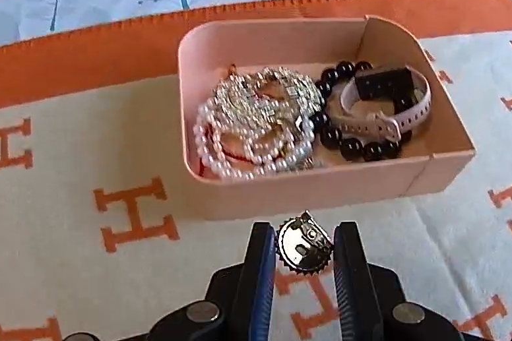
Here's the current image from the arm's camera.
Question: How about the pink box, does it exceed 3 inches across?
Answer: yes

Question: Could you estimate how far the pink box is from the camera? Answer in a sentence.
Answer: The pink box lies at roughly 8.9 inches from the camera.

